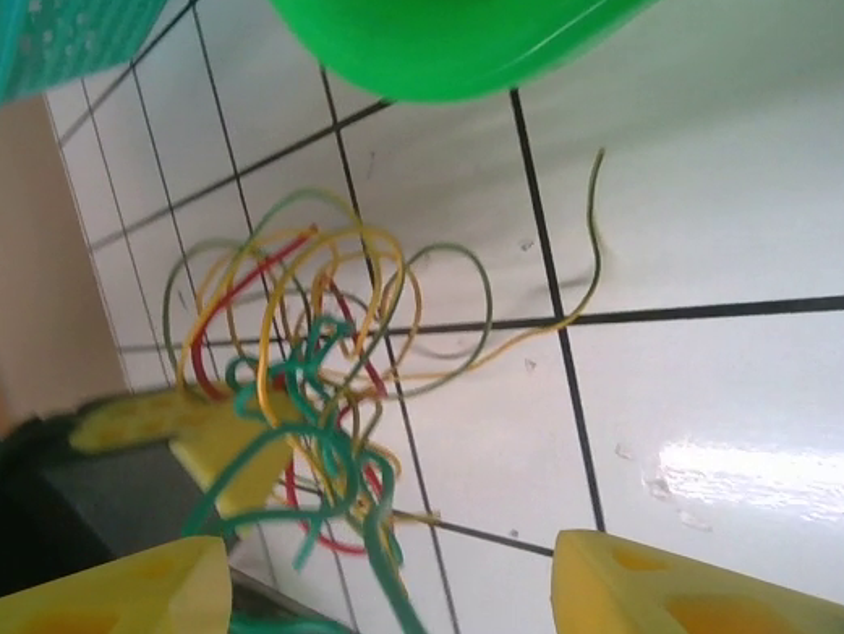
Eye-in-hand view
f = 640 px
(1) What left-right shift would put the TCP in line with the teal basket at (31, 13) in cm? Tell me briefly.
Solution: Around 16.0 cm left.
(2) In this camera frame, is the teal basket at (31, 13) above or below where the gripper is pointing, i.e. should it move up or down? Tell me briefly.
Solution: I'd say up.
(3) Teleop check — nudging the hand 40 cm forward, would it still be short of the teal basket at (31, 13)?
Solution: Nope.
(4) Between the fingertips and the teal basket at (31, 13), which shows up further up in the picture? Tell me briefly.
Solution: In the picture, the teal basket at (31, 13) appears further up.
